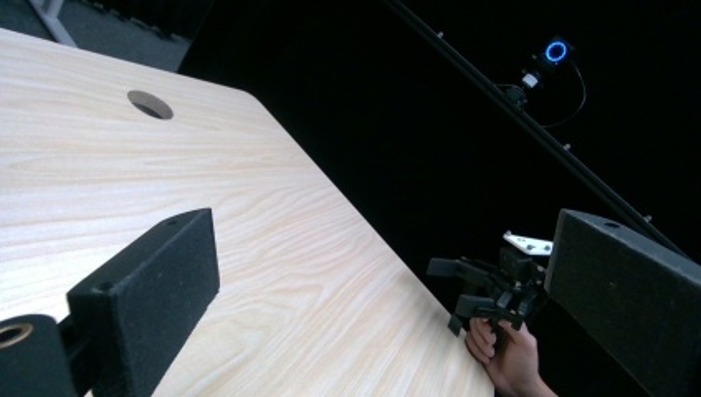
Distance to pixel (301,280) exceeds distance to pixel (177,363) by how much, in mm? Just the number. 143
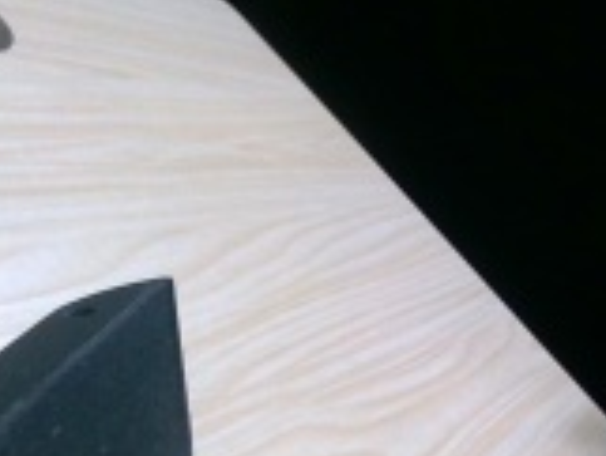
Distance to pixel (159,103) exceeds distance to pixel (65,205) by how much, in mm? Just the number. 109
